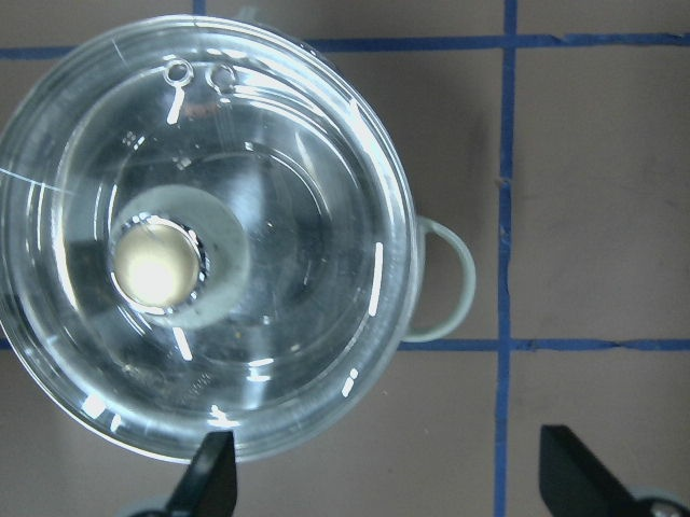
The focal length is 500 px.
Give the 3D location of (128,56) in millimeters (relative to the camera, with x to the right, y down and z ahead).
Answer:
(-122, -109, 273)

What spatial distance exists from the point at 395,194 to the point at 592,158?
0.679ft

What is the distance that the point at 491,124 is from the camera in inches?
15.40

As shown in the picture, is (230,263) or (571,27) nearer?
(230,263)

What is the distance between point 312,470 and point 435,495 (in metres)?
0.108

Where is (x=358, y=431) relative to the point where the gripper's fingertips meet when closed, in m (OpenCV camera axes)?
(-0.005, 0.090, 0.264)

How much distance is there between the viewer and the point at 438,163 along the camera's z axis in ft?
1.300

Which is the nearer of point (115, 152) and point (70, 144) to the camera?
point (70, 144)

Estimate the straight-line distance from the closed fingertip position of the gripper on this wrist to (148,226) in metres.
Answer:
0.135

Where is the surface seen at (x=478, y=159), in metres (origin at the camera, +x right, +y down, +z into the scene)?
(0.100, -0.075, 0.395)

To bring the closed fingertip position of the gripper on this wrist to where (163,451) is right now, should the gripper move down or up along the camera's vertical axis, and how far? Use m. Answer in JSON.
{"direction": "down", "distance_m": 0.054}

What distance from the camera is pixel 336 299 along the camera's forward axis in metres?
0.363

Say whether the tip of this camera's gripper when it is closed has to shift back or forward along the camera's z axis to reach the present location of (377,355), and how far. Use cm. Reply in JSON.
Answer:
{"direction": "forward", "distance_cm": 12.1}

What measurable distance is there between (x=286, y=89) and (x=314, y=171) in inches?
3.00

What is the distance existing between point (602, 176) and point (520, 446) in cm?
23.2

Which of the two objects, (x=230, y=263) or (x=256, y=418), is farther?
(x=256, y=418)

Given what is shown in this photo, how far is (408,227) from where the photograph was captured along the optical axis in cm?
27.5

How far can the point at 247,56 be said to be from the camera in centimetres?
27.7

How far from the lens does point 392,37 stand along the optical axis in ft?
1.267

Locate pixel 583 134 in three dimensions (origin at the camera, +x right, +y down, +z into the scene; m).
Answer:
(0.181, -0.095, 0.389)

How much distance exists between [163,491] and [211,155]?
0.302m

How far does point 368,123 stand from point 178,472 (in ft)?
1.152

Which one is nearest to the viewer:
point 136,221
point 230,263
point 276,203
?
point 136,221

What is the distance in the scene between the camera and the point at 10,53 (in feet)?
1.320

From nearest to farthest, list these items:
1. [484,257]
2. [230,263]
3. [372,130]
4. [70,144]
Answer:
[230,263] → [372,130] → [70,144] → [484,257]

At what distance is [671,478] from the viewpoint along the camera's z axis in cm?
41.6

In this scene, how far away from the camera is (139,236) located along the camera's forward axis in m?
0.215
